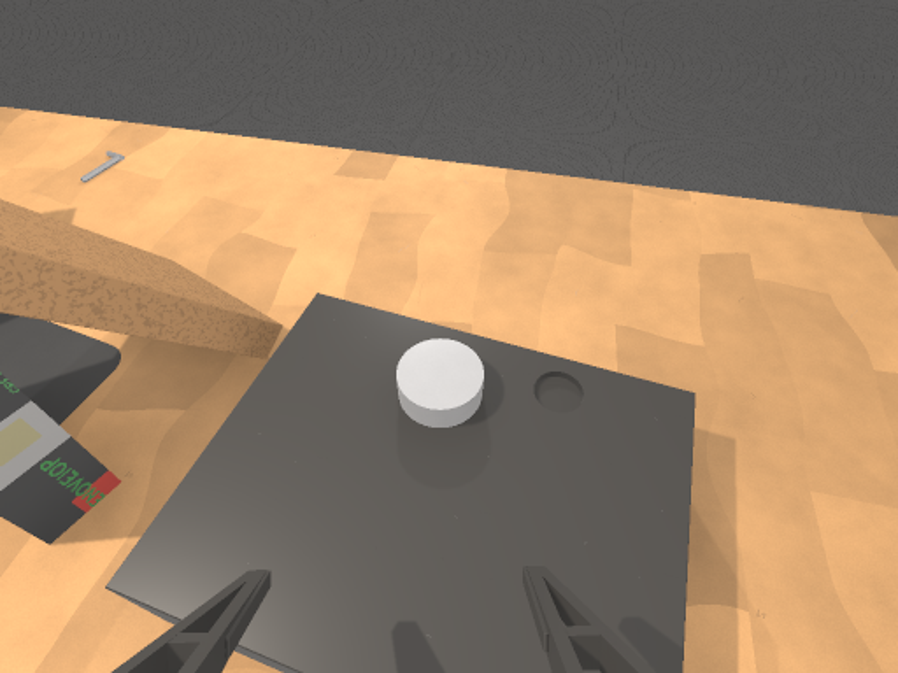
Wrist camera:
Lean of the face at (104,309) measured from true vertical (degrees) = 0
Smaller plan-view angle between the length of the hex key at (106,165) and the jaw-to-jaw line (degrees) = 65
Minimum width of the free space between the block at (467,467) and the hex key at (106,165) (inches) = 11
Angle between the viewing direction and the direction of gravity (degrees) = 40
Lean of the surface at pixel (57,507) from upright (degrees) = 0
